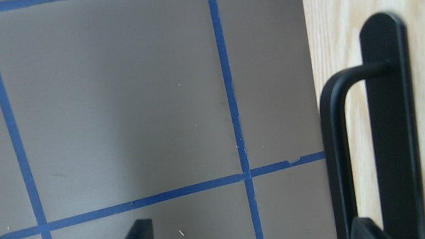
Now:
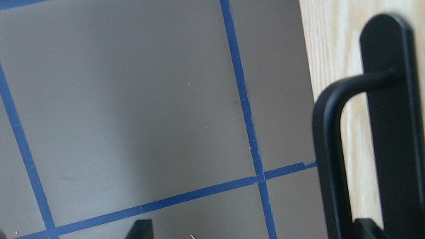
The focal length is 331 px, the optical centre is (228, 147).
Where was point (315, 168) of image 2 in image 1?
[298, 167]
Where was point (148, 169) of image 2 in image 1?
[139, 166]
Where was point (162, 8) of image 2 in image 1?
[154, 12]
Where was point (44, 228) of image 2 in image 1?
[35, 224]
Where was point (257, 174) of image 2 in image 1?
[243, 171]
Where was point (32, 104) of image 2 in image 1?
[26, 102]
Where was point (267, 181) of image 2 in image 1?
[253, 178]
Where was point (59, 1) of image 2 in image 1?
[55, 4]
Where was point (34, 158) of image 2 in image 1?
[27, 155]
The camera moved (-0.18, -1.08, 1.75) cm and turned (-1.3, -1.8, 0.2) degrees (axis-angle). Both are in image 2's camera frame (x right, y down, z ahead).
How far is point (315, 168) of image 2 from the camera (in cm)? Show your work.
Match in image 1: (298, 167)
Lens distortion: small
Without the rotation = (298, 167) rotated by (1.3, 1.8, -0.2) degrees = (309, 159)
Parallax in y = 159 - 168 = -9 px, too small to triangulate
Depth ≈ 39.8 cm
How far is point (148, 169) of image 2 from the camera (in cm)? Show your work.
Match in image 1: (139, 166)
Lens distortion: small
Without the rotation = (139, 166) rotated by (1.3, 1.8, -0.2) degrees = (150, 159)
Parallax in y = 159 - 169 = -10 px
Pixels from centre = 159 - 147 = 12 px
Depth = (focal length · move down - pixels from centre · move ahead) / parallax = (331 · (-1.08) - 12 · 1.75) / (-10) = (-357.48 - 21) / (-10) = -378.48 / (-10) = 37.8 cm
